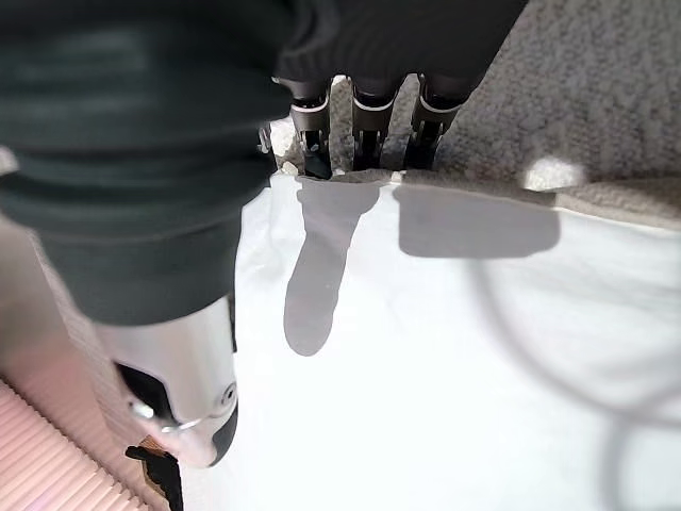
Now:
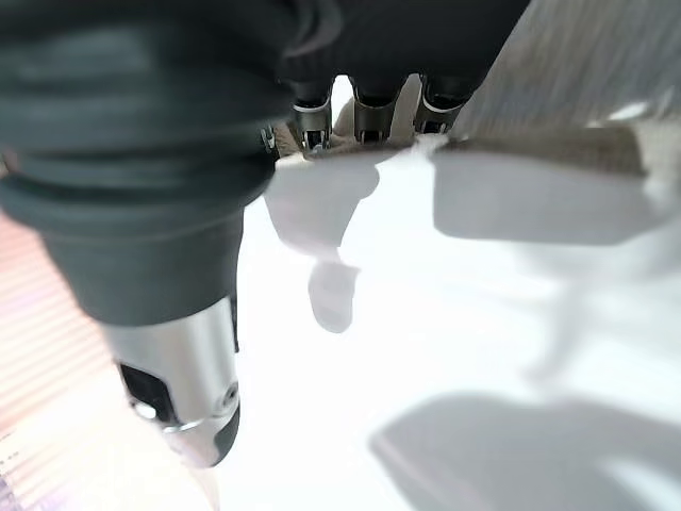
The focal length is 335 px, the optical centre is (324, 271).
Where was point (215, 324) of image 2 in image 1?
on the gripper
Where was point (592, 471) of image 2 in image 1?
out of view
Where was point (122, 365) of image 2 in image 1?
on the gripper
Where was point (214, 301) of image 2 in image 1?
on the gripper
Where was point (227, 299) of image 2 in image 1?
on the gripper
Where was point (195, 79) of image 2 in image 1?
on the gripper
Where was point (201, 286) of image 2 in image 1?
on the gripper
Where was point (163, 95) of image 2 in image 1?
on the gripper
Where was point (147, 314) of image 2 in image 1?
on the gripper
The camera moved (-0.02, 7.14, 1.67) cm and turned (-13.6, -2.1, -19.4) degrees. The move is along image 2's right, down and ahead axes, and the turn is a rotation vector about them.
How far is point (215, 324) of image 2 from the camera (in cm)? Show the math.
Same point in image 1: it moves with the camera, so can't triangulate
Depth by eye: about 7.3 cm
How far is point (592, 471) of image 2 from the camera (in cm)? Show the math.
Same point in image 1: out of view, so can't triangulate
Depth by eye: about 11.3 cm
